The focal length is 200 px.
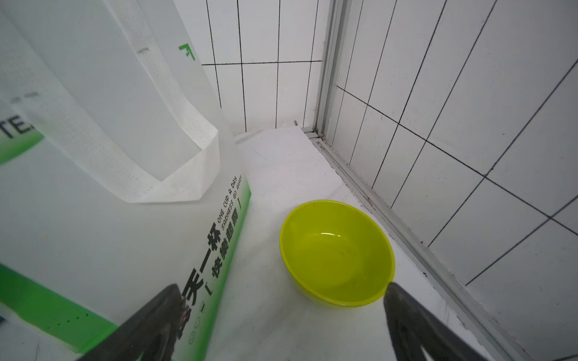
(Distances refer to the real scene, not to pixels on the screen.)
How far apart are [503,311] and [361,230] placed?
189 millimetres

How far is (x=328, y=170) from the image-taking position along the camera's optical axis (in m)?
0.389

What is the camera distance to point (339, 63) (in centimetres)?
43.9

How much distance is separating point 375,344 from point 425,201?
214 millimetres

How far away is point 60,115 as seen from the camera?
0.094m

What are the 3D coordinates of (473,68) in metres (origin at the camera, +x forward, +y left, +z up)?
(0.228, -0.218, 0.118)

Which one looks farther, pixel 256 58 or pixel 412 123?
pixel 256 58

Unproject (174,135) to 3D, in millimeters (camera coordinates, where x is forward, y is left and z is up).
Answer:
(161, 85, 34)

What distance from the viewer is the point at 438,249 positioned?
30.2 cm

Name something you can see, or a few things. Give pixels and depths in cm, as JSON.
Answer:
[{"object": "yellow-green bowl", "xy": [336, 249], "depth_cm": 24.8}]

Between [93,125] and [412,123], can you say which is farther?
[412,123]

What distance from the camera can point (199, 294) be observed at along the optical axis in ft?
0.549

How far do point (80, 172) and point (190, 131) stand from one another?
0.298 ft

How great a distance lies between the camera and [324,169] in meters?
0.391

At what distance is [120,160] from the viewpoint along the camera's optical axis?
11.6cm

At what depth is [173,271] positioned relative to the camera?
14.0 centimetres

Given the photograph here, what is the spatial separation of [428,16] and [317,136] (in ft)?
0.982

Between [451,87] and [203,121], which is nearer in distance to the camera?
[203,121]
